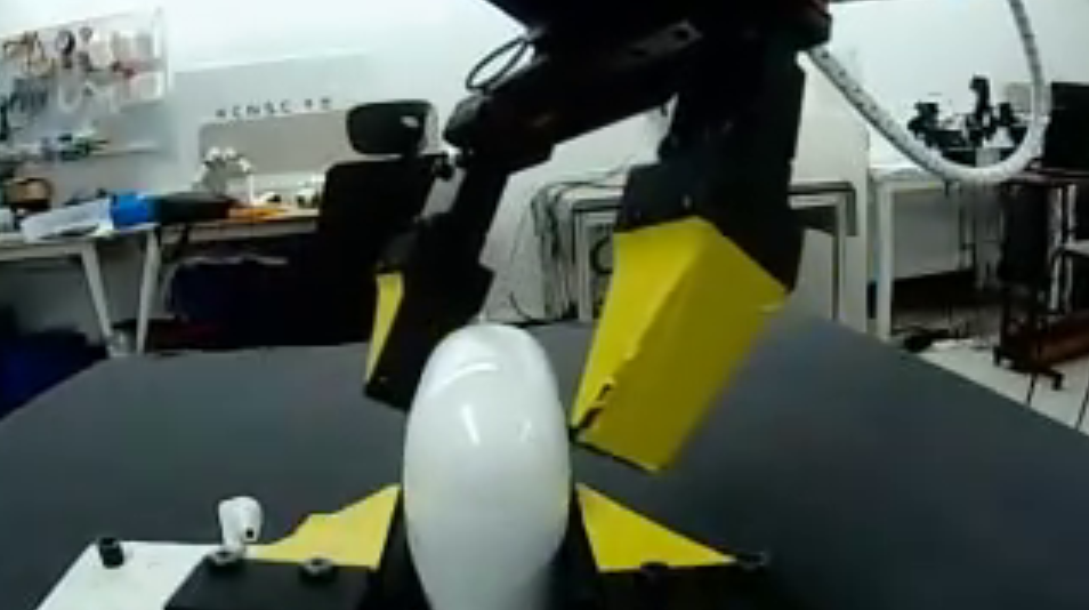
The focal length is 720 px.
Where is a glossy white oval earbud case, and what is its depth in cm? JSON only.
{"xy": [484, 436], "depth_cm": 11.2}
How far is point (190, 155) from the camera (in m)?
2.979
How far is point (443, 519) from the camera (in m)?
0.107
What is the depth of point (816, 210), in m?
2.388
